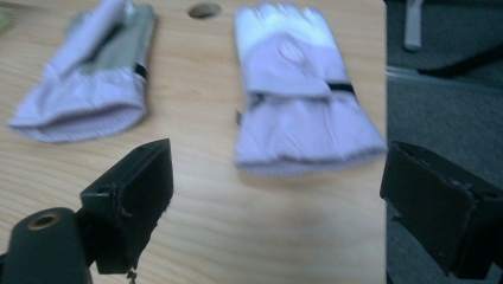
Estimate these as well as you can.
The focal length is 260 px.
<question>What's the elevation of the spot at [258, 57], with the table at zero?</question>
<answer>0.038 meters</answer>
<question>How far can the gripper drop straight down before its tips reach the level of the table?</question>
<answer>0.092 meters</answer>
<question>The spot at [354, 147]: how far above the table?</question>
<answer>0.027 meters</answer>
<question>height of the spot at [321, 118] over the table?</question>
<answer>0.031 meters</answer>
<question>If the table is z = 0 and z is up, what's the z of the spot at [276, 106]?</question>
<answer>0.035 meters</answer>
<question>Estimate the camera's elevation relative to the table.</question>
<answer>0.188 meters</answer>
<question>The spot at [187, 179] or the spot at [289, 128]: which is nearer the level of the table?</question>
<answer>the spot at [187, 179]</answer>
